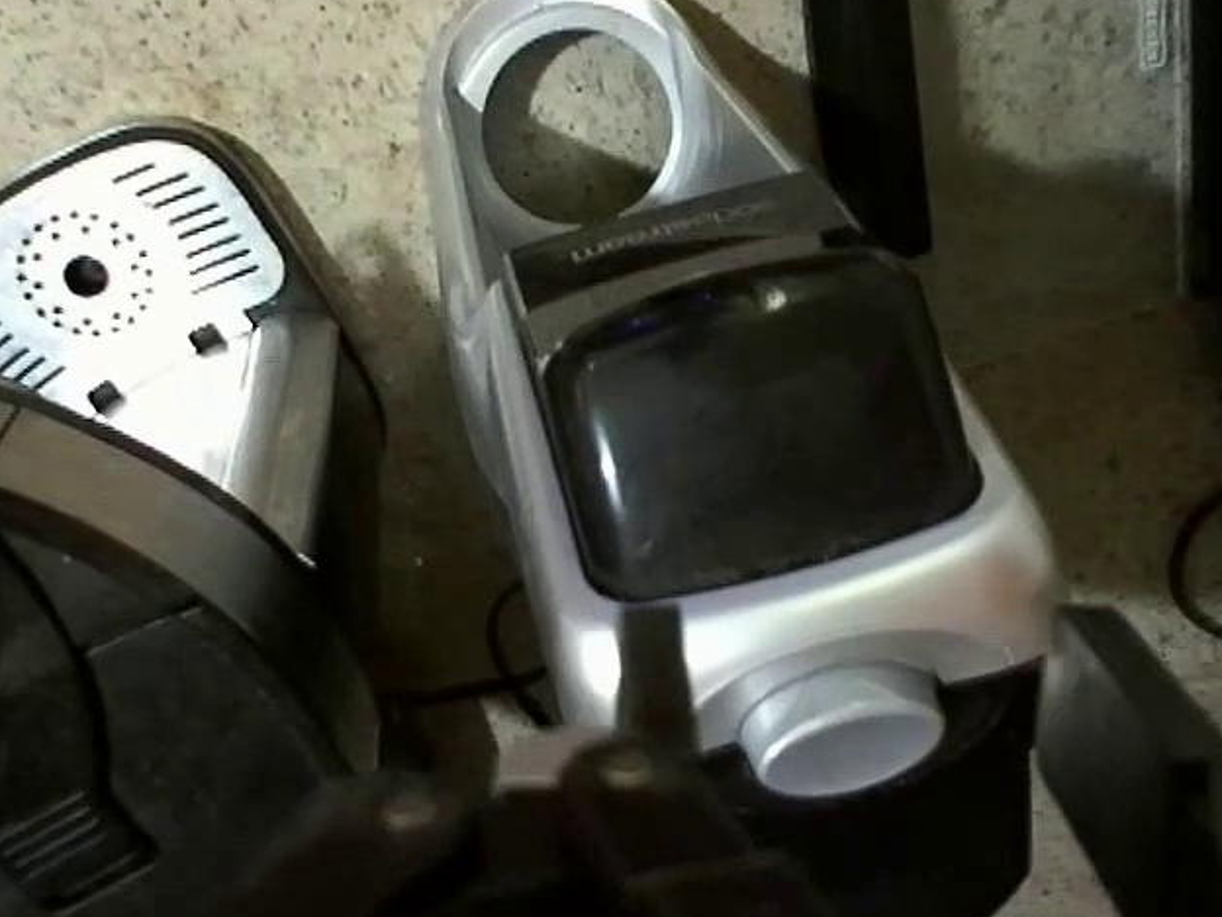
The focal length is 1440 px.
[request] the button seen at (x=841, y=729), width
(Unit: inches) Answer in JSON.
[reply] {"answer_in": 1.0}
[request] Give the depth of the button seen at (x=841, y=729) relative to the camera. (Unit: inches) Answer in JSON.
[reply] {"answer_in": 10.9}
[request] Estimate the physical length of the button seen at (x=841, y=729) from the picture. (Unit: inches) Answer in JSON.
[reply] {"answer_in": 1.5}
